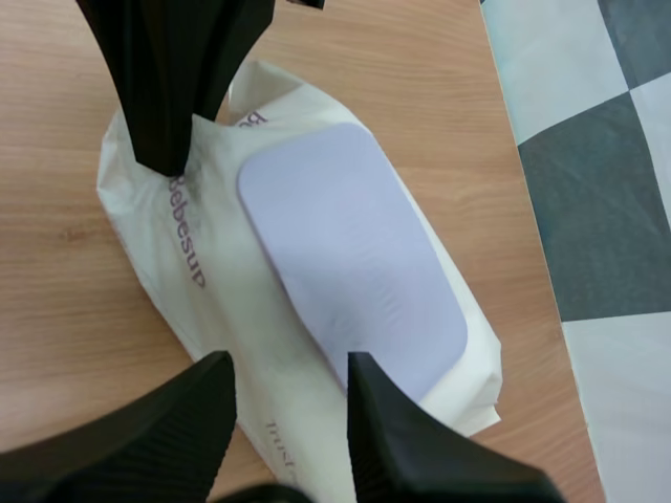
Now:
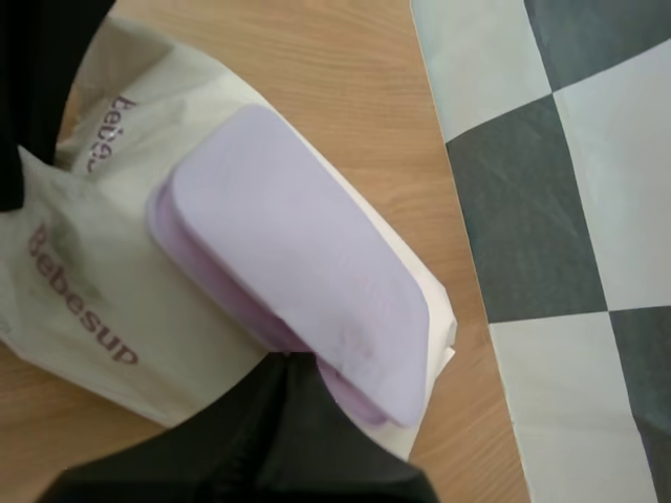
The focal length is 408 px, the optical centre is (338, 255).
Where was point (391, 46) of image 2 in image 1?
[464, 57]
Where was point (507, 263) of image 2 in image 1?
[581, 261]
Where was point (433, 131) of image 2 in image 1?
[505, 134]
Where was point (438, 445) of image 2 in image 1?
[506, 433]
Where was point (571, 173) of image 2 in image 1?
[650, 169]
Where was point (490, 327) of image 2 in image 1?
[562, 325]
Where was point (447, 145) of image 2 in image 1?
[519, 147]
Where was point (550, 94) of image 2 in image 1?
[627, 92]
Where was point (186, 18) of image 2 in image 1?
[284, 43]
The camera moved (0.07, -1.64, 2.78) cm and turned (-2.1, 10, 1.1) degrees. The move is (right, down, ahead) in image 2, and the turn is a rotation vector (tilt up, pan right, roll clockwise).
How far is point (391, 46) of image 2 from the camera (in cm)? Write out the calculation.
Same point in image 1: (464, 57)
Lens distortion: small
Without the rotation = (464, 57) rotated by (2.1, -10, -1.1) degrees = (387, 44)
Shift in x = 387 - 391 = -4 px, too small to triangulate
Depth by eye ~ 32.2 cm
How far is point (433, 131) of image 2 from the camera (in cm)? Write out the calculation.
Same point in image 1: (505, 134)
Lens distortion: small
Without the rotation = (505, 134) rotated by (2.1, -10, -1.1) degrees = (426, 122)
Shift in y = 122 - 131 = -9 px, too small to triangulate
Depth by eye ~ 33.2 cm
